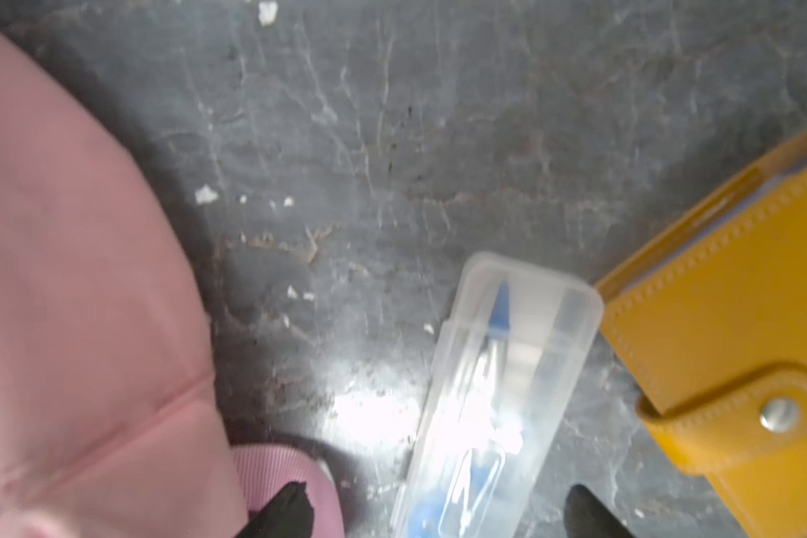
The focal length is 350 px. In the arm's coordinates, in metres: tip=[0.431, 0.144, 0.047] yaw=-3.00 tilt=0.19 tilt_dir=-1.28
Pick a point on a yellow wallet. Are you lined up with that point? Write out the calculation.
Yellow wallet: pixel (773, 328)
Where the gripper would land: (437, 417)
Gap right in the picture ≈ 0.096 m
Gap up in the picture ≈ 0.041 m
Picture right, in the arm's axes = (cos(yaw), sin(yaw)) = (cos(-3.00), sin(-3.00)) = (-0.990, -0.141)
Picture up, in the arm's axes = (-sin(yaw), cos(yaw)) = (0.141, -0.990)
Move = gap right × picture right + gap up × picture up = 0.096 × (-0.990, -0.141) + 0.041 × (0.141, -0.990) = (-0.089, -0.054) m
Target = tip + move = (0.431, 0.144) + (-0.089, -0.054) = (0.342, 0.090) m
Length of the move = √((-0.089)² + (-0.054)²) = 0.104 m
Lined up (within 0.02 m)? 0.104 ≥ 0.02, so no
